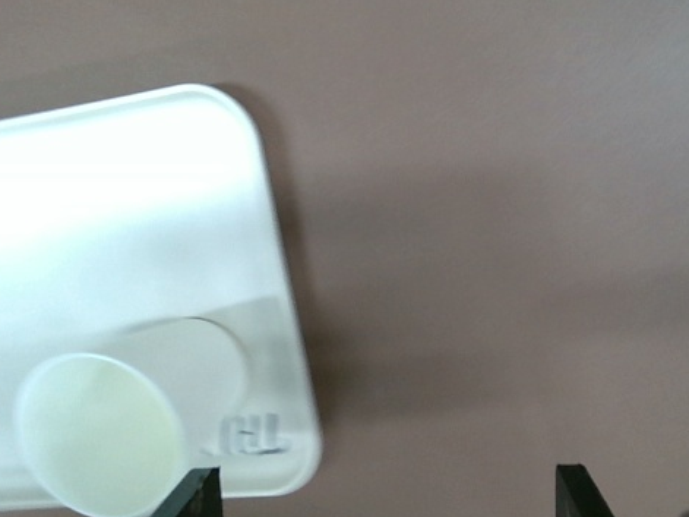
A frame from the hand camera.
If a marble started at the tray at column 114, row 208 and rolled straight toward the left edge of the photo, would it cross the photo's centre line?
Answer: No.
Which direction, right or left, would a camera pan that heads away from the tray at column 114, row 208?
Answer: Right.
